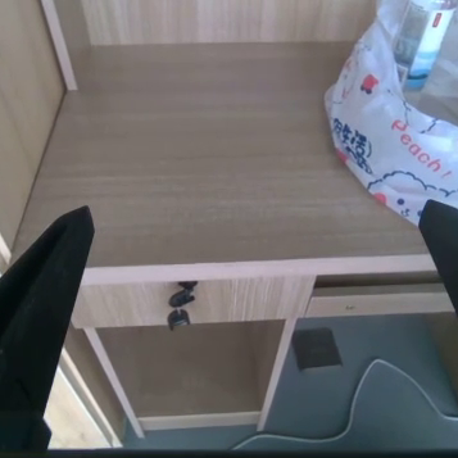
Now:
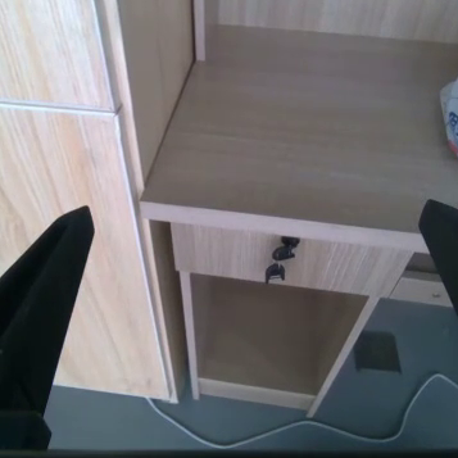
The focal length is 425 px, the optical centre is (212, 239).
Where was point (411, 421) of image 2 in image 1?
[358, 412]
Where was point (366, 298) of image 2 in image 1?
[283, 320]
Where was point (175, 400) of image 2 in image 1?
[118, 444]
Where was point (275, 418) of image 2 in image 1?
[226, 439]
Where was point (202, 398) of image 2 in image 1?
[147, 435]
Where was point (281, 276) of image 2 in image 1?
[185, 320]
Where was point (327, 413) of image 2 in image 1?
[277, 423]
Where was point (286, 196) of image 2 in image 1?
[173, 238]
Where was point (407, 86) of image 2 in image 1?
[292, 93]
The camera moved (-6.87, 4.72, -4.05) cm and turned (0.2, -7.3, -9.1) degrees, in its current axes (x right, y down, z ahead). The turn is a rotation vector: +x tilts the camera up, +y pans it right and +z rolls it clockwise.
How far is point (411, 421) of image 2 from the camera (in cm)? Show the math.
Match in image 1: (358, 412)
Lens distortion: small
Corrected for the turn = (358, 412) rotated by (-0.2, 7.3, 9.1) degrees = (390, 449)
Shift in y = 449 - 421 = 28 px
Pixels from centre = 449 - 239 = 210 px
Depth = (focal length × move down - pixels from centre × move ahead) / shift = (425 × 4.72 - 210 × (-4.05)) / 28 = (2006 - (-850.5)) / 28 = 2856.5 / 28 = 102.0 cm
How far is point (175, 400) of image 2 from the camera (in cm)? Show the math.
Match in image 1: (118, 444)
Lens distortion: small
Corrected for the turn = (118, 444) rotated by (-0.2, 7.3, 9.1) degrees = (143, 428)
Shift in x = 143 - 175 = -32 px
Pixels from centre = 143 - 212 = -69 px
Depth = (focal length × move right - pixels from centre × move ahead) / shift = (425 × (-6.87) - (-69) × (-4.05)) / (-32) = (-2919.75 - 279.45) / (-32) = -3199.2 / (-32) = 100.0 cm
